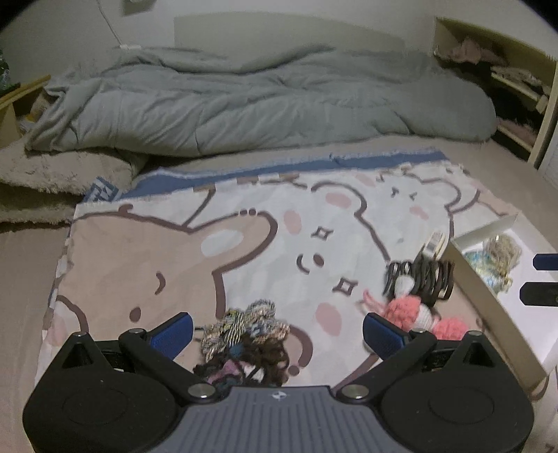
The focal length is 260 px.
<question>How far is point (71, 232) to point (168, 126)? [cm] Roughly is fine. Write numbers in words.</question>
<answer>thirty centimetres</answer>
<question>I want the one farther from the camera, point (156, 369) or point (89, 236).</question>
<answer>point (89, 236)</answer>
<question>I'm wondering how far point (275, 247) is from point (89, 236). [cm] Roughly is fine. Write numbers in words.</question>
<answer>thirty centimetres</answer>
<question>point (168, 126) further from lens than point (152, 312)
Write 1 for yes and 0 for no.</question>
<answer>1</answer>
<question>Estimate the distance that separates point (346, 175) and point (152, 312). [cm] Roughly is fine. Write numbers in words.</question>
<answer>forty-three centimetres</answer>
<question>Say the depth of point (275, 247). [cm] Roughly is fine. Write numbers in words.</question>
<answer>thirty-eight centimetres</answer>
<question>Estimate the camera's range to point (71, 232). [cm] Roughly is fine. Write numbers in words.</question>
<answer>thirty-four centimetres</answer>
